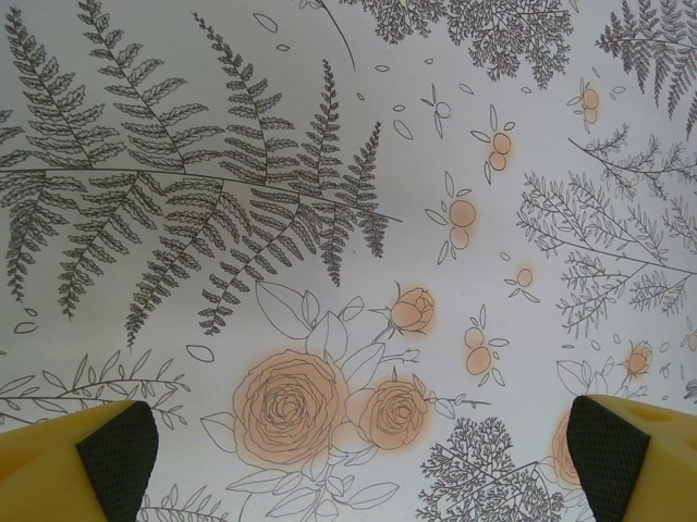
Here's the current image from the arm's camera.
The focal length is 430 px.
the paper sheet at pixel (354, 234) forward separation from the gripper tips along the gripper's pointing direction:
7.3 cm.
